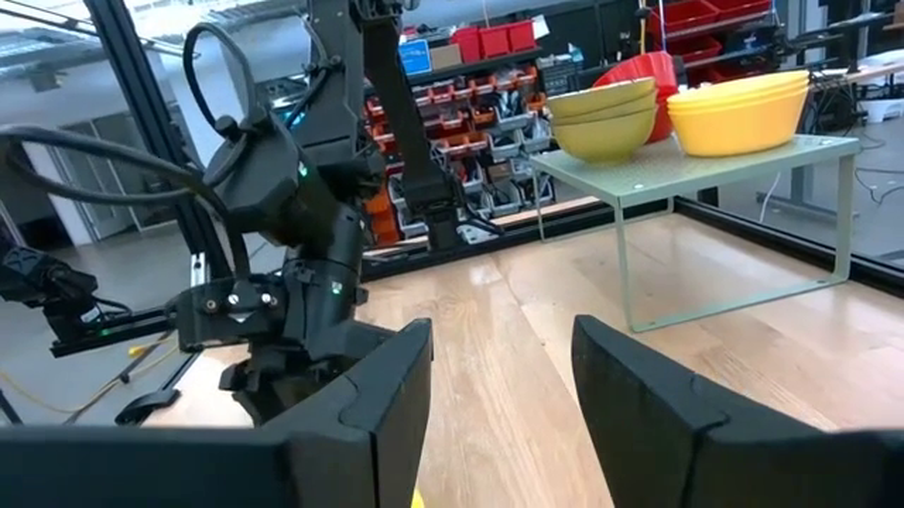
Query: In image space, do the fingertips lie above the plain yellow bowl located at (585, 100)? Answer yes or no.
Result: no
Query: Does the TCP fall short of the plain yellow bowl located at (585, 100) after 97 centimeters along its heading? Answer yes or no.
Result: no
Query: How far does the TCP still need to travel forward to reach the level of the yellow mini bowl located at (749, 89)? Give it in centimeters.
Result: about 31.7 centimeters
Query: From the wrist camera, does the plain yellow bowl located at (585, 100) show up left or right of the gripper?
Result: right
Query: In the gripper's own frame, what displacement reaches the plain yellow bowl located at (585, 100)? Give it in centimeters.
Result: right by 12.2 centimeters, up by 4.1 centimeters, forward by 39.3 centimeters
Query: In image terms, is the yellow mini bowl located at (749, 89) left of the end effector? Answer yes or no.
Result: no
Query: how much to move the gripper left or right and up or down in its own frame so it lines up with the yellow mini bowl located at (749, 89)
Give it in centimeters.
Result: right by 24.1 centimeters, up by 5.3 centimeters
